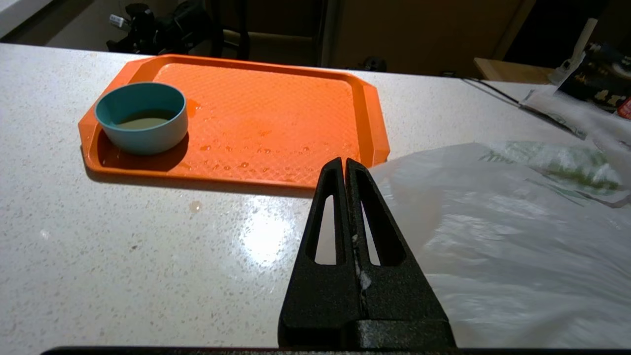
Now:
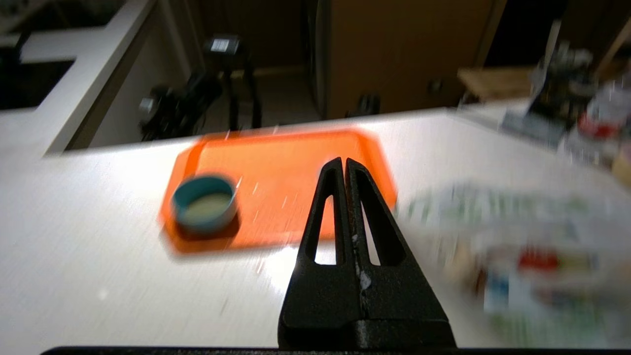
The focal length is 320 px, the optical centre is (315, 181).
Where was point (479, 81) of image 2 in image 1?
[496, 72]
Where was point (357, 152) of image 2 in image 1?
[351, 99]
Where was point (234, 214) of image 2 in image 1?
[183, 136]
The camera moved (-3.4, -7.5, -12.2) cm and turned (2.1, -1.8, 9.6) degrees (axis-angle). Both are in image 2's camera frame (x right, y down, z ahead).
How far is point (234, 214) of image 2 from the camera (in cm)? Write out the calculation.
In image 1: (183, 136)
Lens distortion: small
Corrected for the turn = (183, 136) rotated by (-2.1, 1.8, -9.6) degrees = (190, 170)
Parallax in x = 190 - 234 = -44 px
Pixels from centre = 190 - 315 = -125 px
Depth = (focal length × move right - pixels from centre × move ahead) / parallax = (320 × (-3.4) - (-125) × (-12.2)) / (-44) = (-1088 - 1525) / (-44) = -2613 / (-44) = 59.4 cm
